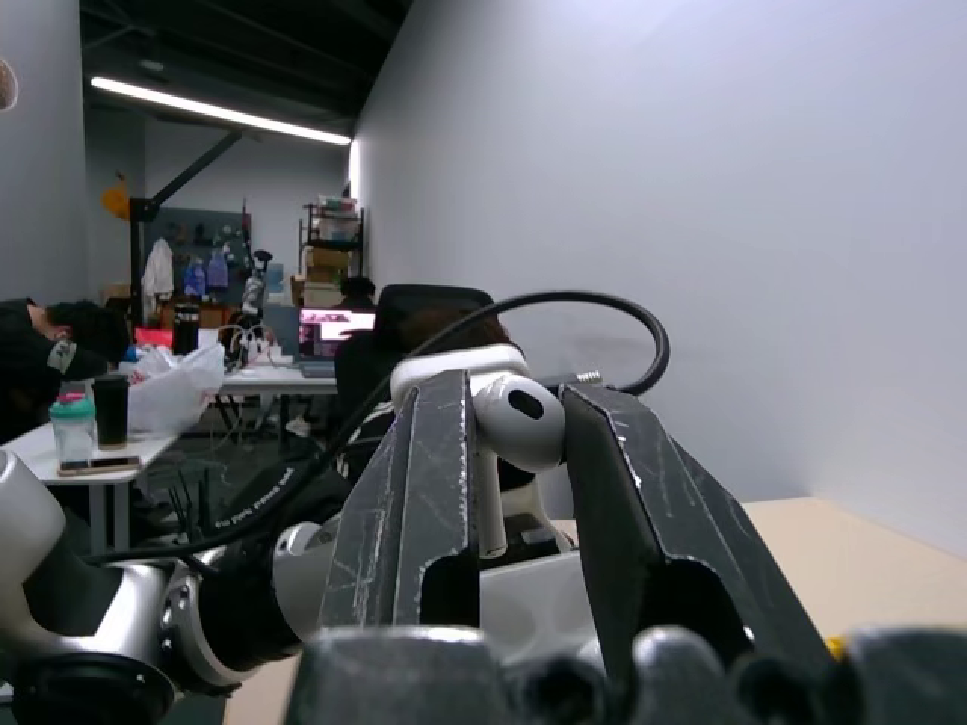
Range to the earbud? No need to be exact.
=> approximately 10 cm
